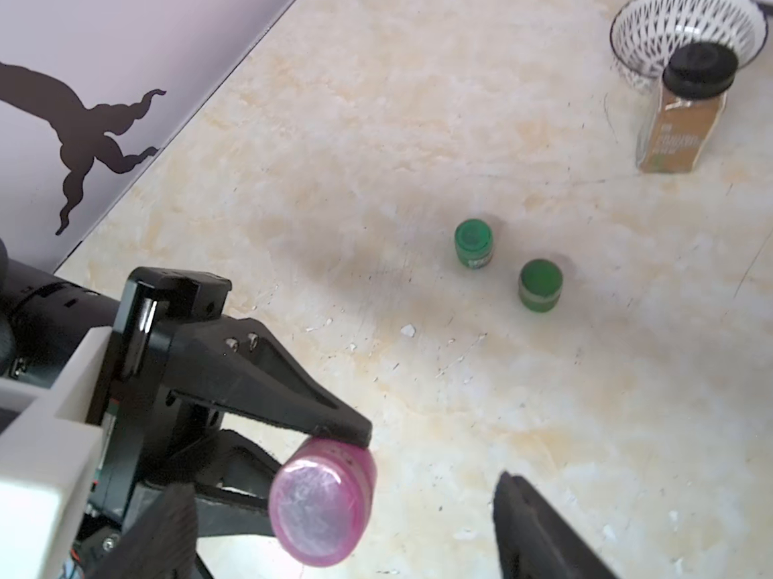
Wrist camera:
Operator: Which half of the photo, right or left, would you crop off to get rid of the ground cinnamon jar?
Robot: Right.
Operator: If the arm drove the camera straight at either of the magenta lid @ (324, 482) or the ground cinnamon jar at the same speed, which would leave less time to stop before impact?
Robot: The magenta lid.
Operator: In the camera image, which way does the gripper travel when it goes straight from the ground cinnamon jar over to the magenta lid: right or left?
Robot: Left.
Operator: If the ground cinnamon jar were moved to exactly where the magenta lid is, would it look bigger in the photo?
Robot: Yes.
